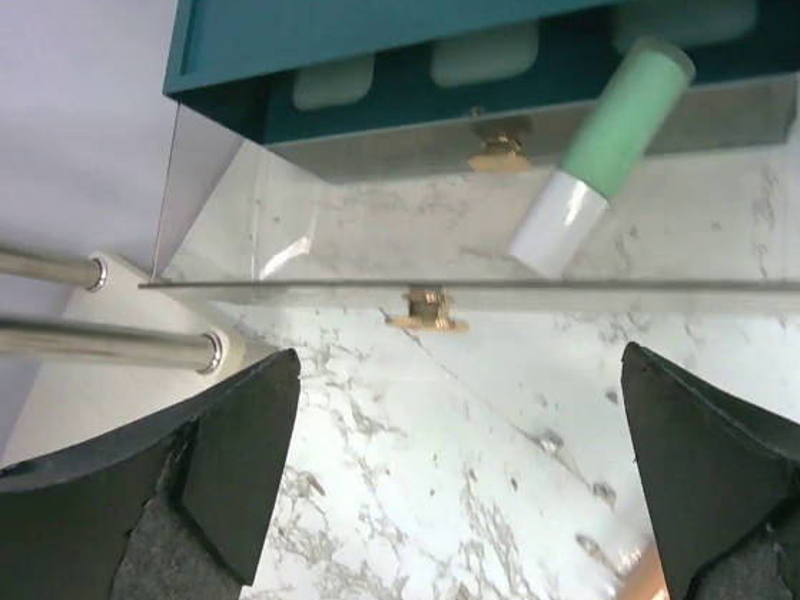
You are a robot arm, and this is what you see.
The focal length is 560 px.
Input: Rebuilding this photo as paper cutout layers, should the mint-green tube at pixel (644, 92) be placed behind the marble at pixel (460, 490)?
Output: no
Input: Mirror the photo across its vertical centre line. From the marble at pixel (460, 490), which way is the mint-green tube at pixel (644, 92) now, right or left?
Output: left
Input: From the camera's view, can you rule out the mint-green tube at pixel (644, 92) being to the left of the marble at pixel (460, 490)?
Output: yes
